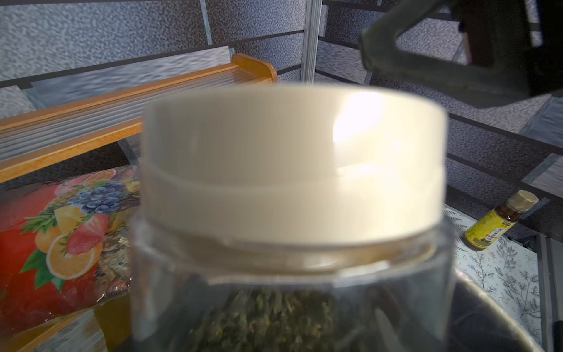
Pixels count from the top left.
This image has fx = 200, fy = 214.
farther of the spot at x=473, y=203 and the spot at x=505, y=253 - The spot at x=473, y=203.
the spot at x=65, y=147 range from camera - 175 mm.
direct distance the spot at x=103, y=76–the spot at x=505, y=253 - 872 mm.
